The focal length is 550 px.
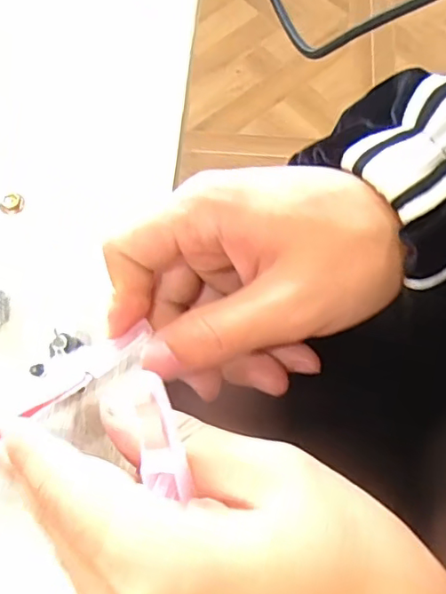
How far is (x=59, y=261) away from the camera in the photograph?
251mm

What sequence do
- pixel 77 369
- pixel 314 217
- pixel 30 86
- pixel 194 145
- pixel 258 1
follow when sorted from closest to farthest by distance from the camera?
pixel 314 217 → pixel 77 369 → pixel 30 86 → pixel 194 145 → pixel 258 1

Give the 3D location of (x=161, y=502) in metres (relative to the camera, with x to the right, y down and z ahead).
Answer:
(-0.016, 0.051, 0.140)

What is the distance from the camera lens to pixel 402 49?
1218 mm

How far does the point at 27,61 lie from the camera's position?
29.2 centimetres

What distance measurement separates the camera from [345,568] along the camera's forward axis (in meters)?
0.132

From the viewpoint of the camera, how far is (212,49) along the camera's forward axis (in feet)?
4.136

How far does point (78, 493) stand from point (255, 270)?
0.091m

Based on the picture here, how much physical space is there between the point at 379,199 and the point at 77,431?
14.6 centimetres

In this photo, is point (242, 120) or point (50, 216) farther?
point (242, 120)

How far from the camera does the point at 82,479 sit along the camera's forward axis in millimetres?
151

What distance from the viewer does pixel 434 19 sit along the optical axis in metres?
1.181

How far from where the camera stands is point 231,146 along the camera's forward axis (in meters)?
1.130

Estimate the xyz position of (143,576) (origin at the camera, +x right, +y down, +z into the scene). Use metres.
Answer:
(-0.018, 0.063, 0.127)

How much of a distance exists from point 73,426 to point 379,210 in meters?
0.144

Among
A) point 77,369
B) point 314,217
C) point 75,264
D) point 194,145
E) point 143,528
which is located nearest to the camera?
point 143,528

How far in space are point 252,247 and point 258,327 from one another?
1.07 inches

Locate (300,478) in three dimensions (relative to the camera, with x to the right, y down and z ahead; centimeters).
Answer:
(2.0, 4.7, 14.7)

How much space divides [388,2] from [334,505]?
1.399 metres

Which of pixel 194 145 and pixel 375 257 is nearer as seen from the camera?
pixel 375 257

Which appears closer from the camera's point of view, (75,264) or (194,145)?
(75,264)

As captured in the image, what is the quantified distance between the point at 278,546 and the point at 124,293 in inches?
4.08

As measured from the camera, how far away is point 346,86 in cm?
114.4
